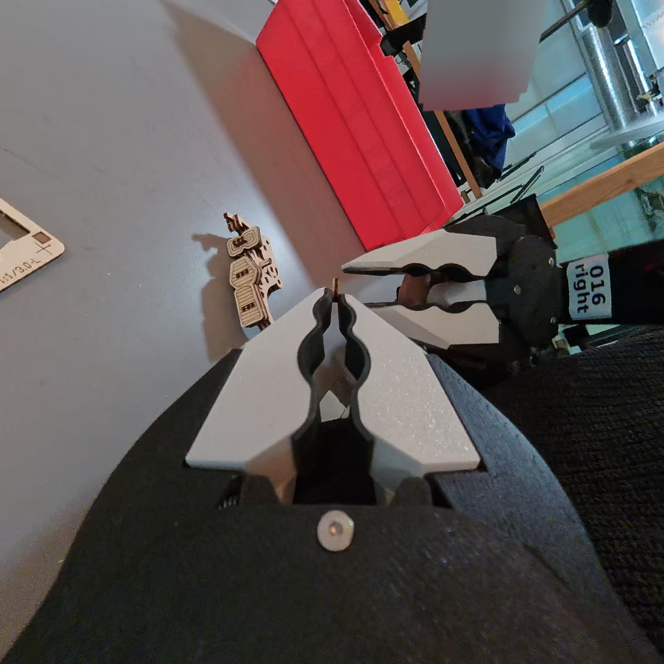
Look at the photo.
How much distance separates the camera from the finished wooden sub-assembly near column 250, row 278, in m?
0.179
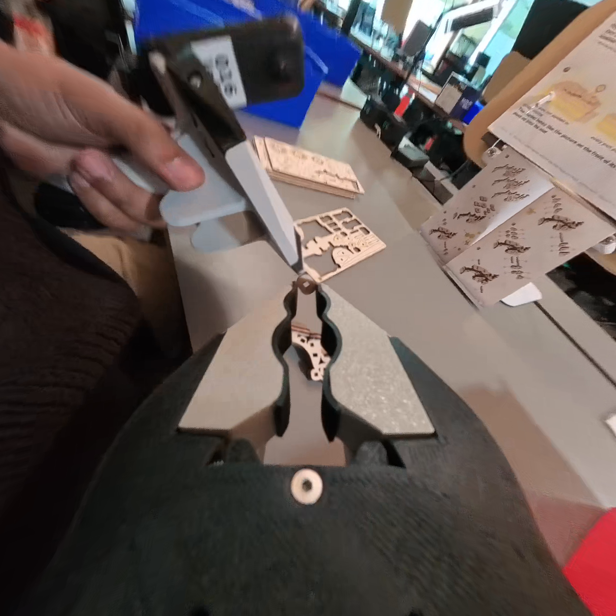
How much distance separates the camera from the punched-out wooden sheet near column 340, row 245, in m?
0.347
